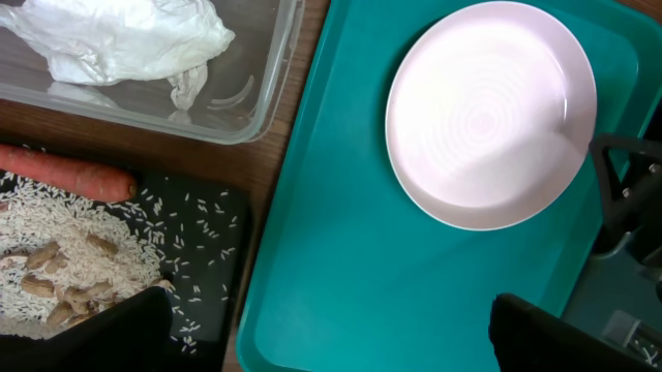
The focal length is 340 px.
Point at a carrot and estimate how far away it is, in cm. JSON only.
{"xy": [90, 180], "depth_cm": 24.4}
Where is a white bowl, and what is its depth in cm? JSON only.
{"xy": [492, 107], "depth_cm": 29.2}
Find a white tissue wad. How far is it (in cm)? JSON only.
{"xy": [109, 41], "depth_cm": 21.8}
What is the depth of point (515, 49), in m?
0.283
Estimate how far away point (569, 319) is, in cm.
32.7
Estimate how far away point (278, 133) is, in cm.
28.0
